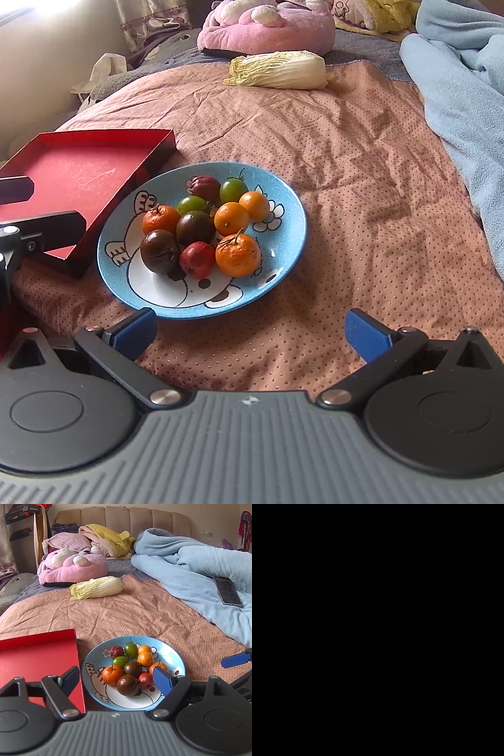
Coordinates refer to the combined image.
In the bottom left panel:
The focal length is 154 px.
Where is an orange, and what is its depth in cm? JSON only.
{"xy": [113, 675], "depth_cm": 27.1}
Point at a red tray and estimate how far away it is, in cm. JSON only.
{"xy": [21, 661], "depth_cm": 32.2}
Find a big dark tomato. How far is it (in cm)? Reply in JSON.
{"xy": [127, 687], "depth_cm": 24.6}
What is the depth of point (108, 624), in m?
0.444
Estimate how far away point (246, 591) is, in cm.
43.3
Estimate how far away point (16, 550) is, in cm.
149.3
